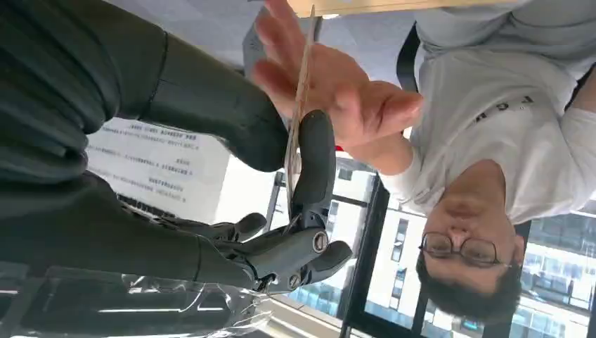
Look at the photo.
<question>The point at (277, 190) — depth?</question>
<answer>3852 millimeters</answer>
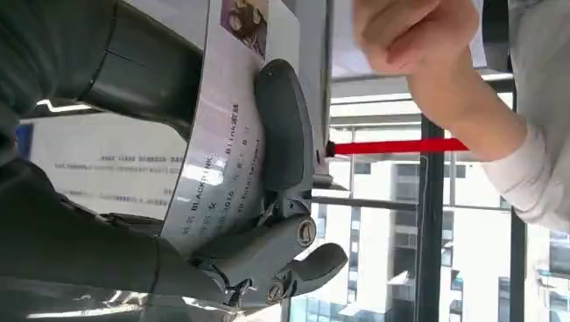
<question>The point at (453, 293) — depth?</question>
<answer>3149 millimeters</answer>
